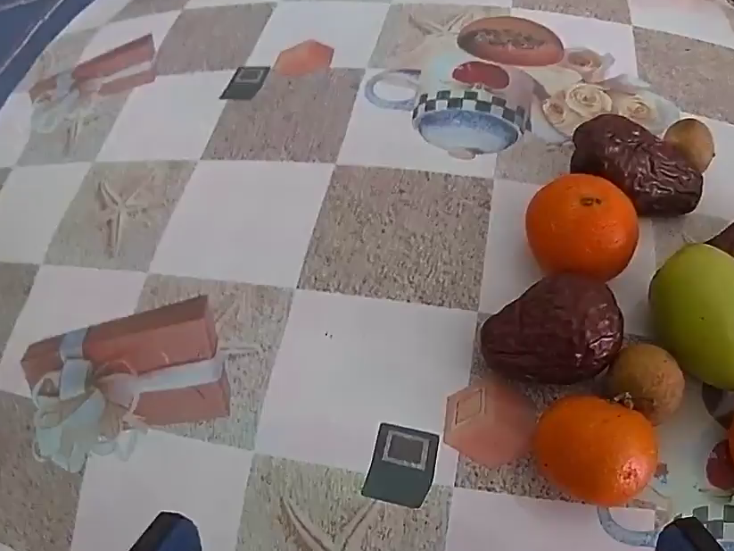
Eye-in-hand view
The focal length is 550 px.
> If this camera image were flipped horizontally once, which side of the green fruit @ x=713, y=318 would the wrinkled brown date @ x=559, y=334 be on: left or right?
right
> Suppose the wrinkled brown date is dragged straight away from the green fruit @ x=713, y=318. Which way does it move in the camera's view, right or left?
left
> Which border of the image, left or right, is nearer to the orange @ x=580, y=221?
right
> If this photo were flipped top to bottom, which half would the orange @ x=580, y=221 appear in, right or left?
right
